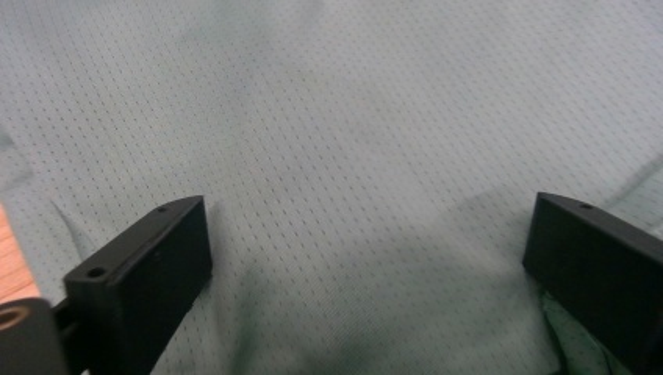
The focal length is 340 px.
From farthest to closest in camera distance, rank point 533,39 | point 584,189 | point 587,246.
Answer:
point 533,39, point 584,189, point 587,246

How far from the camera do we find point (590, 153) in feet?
0.399

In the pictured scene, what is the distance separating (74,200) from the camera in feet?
0.326

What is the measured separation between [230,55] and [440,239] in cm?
10.8

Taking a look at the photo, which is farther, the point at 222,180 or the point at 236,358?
the point at 222,180

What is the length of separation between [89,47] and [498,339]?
17.7cm

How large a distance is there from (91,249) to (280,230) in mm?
55

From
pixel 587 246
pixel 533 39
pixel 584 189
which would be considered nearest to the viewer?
pixel 587 246

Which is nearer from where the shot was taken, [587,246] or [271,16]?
[587,246]

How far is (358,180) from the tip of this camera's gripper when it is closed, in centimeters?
1.2

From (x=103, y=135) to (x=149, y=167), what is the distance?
2.2 centimetres

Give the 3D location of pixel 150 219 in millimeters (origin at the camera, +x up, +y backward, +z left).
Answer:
(-7, -79, 42)

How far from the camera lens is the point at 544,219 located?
8.6 centimetres

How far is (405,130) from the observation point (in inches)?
5.07

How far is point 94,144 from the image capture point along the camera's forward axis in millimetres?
125

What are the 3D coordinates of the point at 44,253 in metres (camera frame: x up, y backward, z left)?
(-0.019, -0.094, 0.081)

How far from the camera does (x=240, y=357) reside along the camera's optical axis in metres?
0.095

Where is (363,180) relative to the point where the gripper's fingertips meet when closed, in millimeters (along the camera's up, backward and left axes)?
(10, -7, -2)

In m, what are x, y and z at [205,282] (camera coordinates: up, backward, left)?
(-0.026, -0.092, 0.034)

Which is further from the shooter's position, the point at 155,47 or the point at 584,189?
the point at 155,47

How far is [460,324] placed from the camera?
92mm

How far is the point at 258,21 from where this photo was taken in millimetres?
140

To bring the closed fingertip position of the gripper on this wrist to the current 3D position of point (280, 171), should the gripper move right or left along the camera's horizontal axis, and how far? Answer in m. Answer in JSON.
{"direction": "left", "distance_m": 0.028}

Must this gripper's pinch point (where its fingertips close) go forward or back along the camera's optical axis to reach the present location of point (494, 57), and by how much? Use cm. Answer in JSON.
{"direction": "forward", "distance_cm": 2.0}

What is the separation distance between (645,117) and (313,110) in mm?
121

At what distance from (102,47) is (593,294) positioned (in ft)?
0.588

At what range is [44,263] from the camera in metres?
0.093
